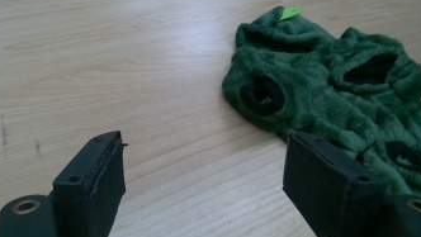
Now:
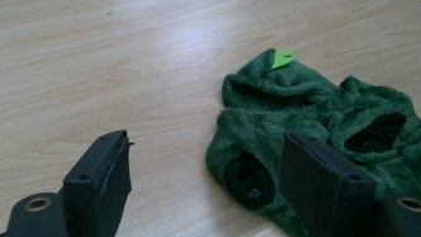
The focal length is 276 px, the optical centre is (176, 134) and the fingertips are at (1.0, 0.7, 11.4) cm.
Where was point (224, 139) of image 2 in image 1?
[238, 71]
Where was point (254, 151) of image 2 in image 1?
[265, 73]
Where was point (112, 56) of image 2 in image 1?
[136, 8]
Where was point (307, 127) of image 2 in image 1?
[311, 66]
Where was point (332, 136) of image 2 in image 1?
[333, 71]
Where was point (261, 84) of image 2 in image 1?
[271, 32]
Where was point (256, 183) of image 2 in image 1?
[268, 93]
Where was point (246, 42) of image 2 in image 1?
[256, 4]
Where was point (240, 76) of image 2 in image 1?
[252, 25]
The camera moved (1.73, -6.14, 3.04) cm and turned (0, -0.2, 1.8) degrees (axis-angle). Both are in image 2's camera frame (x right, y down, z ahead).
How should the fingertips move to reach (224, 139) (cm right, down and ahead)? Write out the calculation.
Match in image 1: (238, 71)
Lens distortion: small
Without the rotation = (238, 71) rotated by (0, 0.2, -1.8) degrees = (237, 69)
Disparity in y = 69 − 139 = -70 px
Pixels from centre = 69 − 134 = -65 px
Depth = (focal length × move down − pixels from centre × move ahead) / disparity = (276 × (-6.14) − (-65) × 3.04) / (-70) = (-1694.64 − (-197.6)) / (-70) = -1497.04 / (-70) = 21.4 cm
Right of the camera = (x − centre x) × depth / focal length = (224 − 176) × 21.4 / 276 = 3.7 cm
Down from the camera = (y − centre y) × depth / focal length = (139 − 134) × 21.4 / 276 = 0.4 cm
Offset = (right, down, depth) − fingertips = (3.7, 0.4, 21.4) − (1.0, 0.7, 11.4) = (2.7, -0.3, 10.0) cm
If I closed now, would that point be between the fingertips? no
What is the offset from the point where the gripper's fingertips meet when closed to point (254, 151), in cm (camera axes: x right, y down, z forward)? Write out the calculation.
Match in image 1: (265, 73)
Lens distortion: small
Without the rotation = (265, 73) rotated by (0, 0.2, -1.8) degrees = (264, 70)
Disparity in y = 70 − 151 = -81 px
Pixels from centre = 70 − 134 = -64 px
Depth = (focal length × move down − pixels from centre × move ahead) / disparity = (276 × (-6.14) − (-64) × 3.04) / (-81) = (-1694.64 − (-194.56)) / (-81) = -1500.08 / (-81) = 18.5 cm
Right of the camera = (x − centre x) × depth / focal length = (254 − 176) × 18.5 / 276 = 5.2 cm
Down from the camera = (y − centre y) × depth / focal length = (151 − 134) × 18.5 / 276 = 1.1 cm
Offset = (right, down, depth) − fingertips = (5.2, 1.1, 18.5) − (1.0, 0.7, 11.4) = (4.2, 0.4, 7.1) cm
If I closed now, would that point be between the fingertips? no
